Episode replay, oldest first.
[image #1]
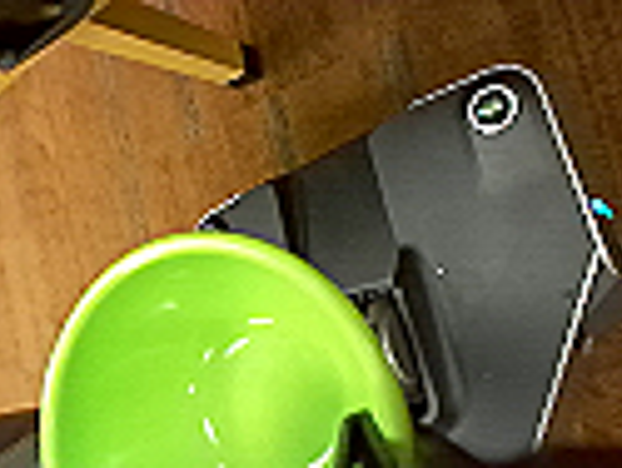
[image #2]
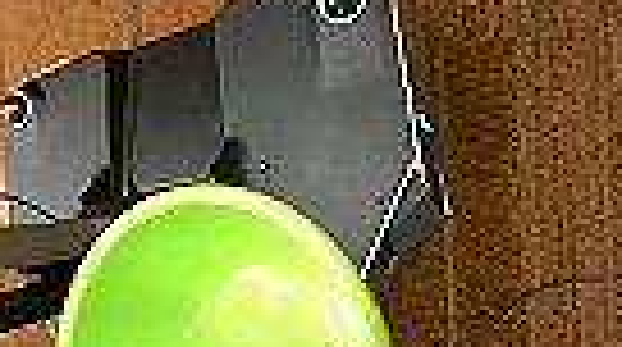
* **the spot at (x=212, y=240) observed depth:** 16.7 cm
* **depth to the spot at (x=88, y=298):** 14.0 cm
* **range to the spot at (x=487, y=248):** 68.7 cm
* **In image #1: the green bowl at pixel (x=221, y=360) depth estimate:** 17.0 cm
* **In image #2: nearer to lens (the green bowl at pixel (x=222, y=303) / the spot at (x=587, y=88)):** the green bowl at pixel (x=222, y=303)
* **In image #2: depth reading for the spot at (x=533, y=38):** 67.4 cm
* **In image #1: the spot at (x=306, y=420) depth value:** 15.9 cm
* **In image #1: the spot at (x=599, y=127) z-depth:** 70.9 cm
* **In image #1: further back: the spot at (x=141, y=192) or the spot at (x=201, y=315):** the spot at (x=141, y=192)
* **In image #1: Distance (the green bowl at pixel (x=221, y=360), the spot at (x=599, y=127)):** 76.0 cm
